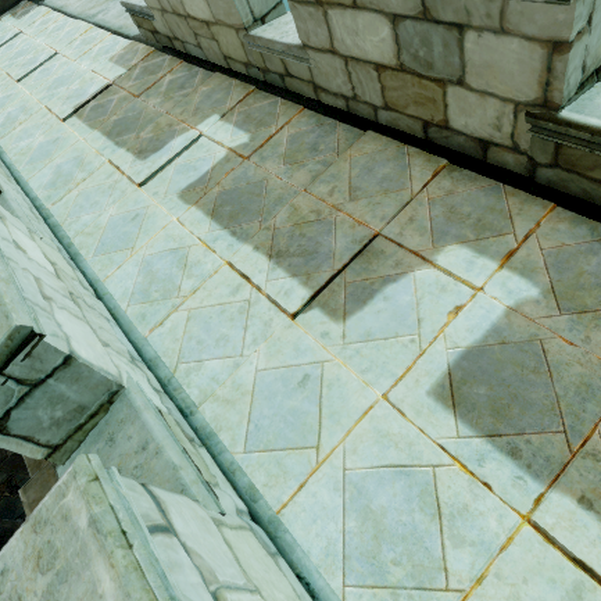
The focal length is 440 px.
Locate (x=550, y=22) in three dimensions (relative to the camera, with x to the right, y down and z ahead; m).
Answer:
(1.27, -1.41, 2.18)

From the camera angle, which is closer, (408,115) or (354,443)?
(354,443)

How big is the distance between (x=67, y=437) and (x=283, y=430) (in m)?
1.21

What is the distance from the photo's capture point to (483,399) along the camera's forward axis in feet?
8.23

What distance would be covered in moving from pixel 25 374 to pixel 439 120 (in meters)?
3.14

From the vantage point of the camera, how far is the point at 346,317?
3057mm

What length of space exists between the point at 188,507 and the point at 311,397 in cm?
111

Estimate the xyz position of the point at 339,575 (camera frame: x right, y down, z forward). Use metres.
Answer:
(0.19, 1.34, 2.30)

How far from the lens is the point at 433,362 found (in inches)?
106

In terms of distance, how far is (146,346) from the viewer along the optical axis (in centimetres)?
342

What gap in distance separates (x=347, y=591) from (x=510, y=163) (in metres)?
2.82

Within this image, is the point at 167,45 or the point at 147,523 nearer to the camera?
the point at 147,523

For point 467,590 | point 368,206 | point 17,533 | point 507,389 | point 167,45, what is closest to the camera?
point 17,533

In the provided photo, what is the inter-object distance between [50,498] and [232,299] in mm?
2117

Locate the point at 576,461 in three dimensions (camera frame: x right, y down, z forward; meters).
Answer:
(1.32, 0.76, 2.22)

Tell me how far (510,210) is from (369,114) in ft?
5.11

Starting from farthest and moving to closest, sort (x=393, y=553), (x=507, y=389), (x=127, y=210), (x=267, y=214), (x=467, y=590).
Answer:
1. (x=127, y=210)
2. (x=267, y=214)
3. (x=507, y=389)
4. (x=393, y=553)
5. (x=467, y=590)

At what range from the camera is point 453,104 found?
3.08 metres

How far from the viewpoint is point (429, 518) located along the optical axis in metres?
2.30

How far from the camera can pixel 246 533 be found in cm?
220

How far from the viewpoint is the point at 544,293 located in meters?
2.71

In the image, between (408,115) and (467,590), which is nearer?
(467,590)

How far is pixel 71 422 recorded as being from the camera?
241cm
